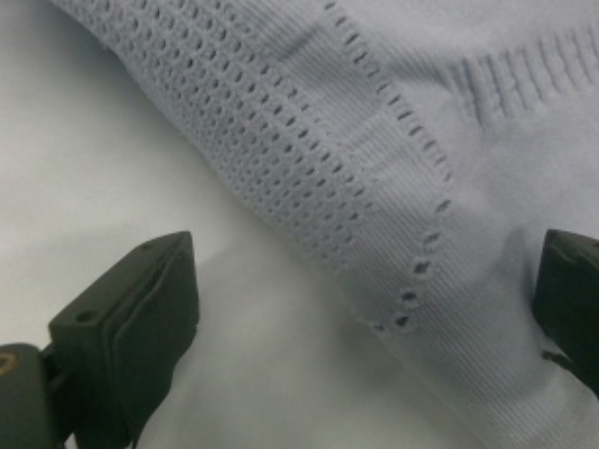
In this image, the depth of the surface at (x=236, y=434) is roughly 11 cm.
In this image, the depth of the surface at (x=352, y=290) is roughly 8 cm.
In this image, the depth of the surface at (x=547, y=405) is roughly 9 cm.
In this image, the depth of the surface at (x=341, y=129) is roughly 8 cm.
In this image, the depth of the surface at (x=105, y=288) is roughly 7 cm.
